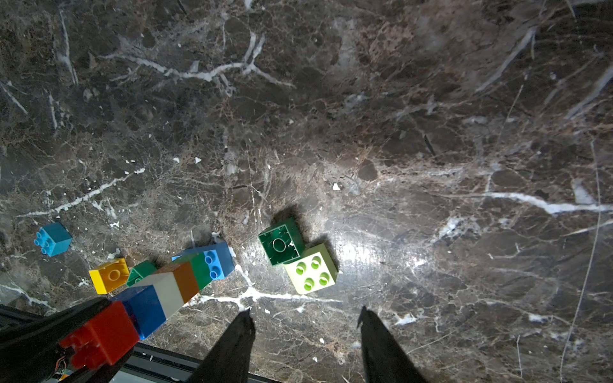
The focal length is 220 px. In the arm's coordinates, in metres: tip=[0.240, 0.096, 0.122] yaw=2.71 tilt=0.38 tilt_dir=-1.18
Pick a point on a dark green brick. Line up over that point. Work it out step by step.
Dark green brick: pixel (281, 241)
Going straight down, the gripper lands at: (339, 229)
Error right in the picture ≈ -0.053 m
Error up in the picture ≈ -0.011 m
Picture right, in the arm's axes = (cos(yaw), sin(yaw)) = (cos(2.71), sin(2.71)) = (-0.908, 0.418)
Picture up, in the arm's axes = (-sin(yaw), cos(yaw)) = (-0.418, -0.908)
Move = error right × picture right + error up × picture up = -0.053 × (-0.908, 0.418) + (-0.011) × (-0.418, -0.908) = (0.053, -0.012) m
Goal = tip + move = (0.240, 0.096) + (0.053, -0.012) = (0.293, 0.084) m
Length of the move = √(0.053² + (-0.012)²) = 0.054 m
Lined up already (within 0.02 m)? 0.054 ≥ 0.02, so no
